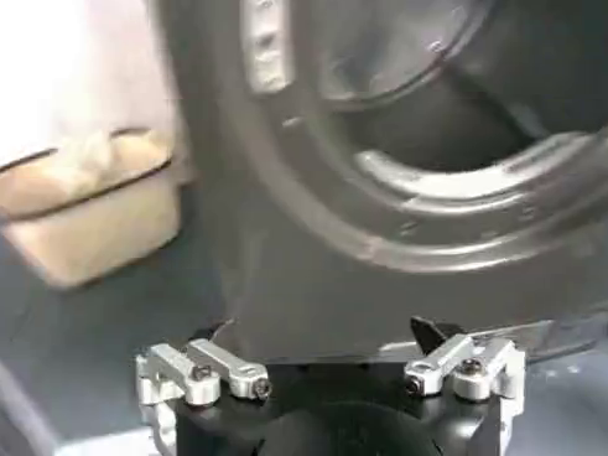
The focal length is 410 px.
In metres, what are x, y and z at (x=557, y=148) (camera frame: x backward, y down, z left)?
(-0.493, -0.097, -0.309)

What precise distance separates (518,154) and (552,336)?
1.260 feet

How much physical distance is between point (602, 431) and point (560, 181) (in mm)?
418

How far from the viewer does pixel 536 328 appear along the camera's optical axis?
67.9 centimetres

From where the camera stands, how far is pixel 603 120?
46.7cm

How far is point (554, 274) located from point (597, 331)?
20.7 centimetres

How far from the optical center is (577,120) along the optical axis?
0.47 meters

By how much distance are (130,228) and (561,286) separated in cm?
89.6

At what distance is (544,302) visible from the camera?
643 millimetres

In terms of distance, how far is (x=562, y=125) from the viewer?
46.8 centimetres

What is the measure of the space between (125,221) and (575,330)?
94.5cm

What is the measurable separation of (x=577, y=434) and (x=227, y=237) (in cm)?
61.3

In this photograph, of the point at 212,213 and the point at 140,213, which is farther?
the point at 140,213

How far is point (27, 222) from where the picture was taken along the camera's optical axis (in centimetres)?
82.8

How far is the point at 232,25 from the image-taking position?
326 mm

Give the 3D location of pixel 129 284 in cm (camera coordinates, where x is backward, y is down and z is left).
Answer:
(-98.6, 13.6, 42.2)

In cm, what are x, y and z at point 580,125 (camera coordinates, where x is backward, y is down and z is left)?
(-47.0, -11.8, -32.0)

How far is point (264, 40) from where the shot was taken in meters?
0.34

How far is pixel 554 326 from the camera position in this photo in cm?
68.5
